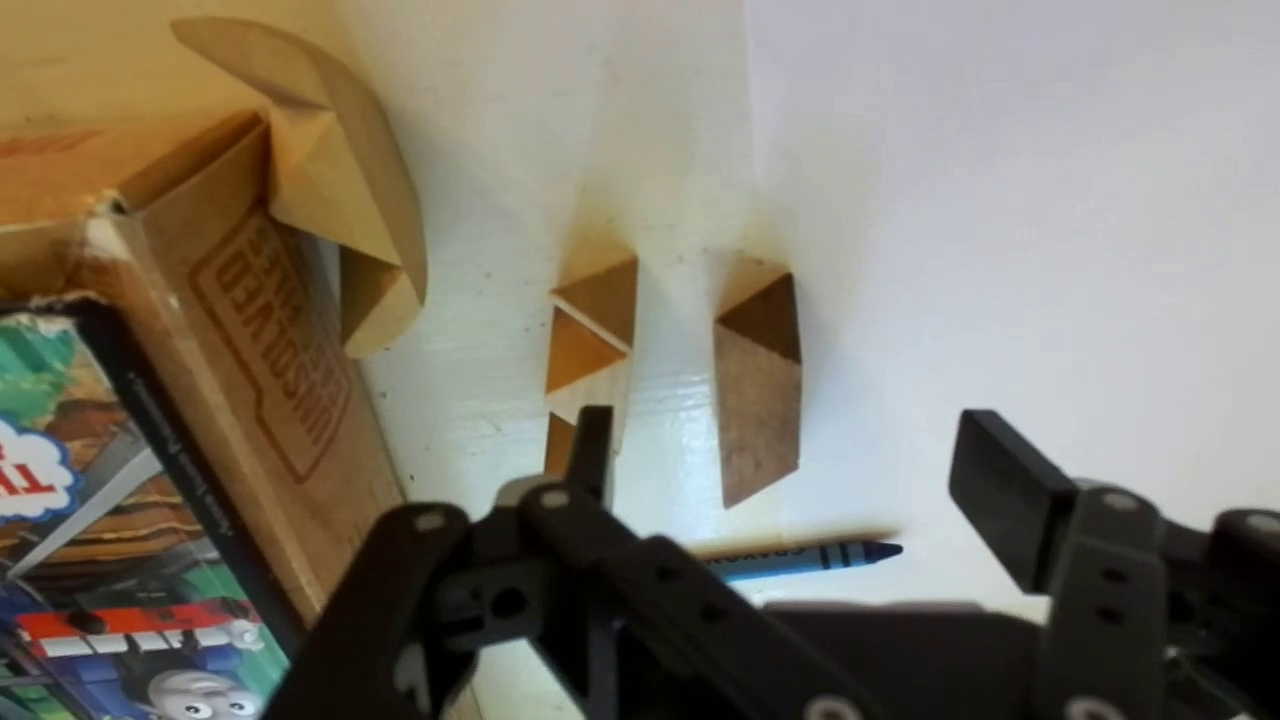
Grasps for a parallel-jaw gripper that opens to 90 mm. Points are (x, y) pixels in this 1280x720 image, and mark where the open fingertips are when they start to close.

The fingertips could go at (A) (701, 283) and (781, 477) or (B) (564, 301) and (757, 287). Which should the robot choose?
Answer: A

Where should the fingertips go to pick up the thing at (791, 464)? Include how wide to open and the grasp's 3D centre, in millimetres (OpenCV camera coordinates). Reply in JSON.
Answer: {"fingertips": [[673, 396], [835, 384]], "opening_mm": 44, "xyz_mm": [30, 8, 202]}

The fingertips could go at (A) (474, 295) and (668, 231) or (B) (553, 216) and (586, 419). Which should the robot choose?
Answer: B

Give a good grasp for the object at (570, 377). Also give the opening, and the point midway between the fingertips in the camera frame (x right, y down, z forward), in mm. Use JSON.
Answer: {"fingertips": [[520, 323], [665, 330]], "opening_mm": 38, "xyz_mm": [-13, -9, 189]}

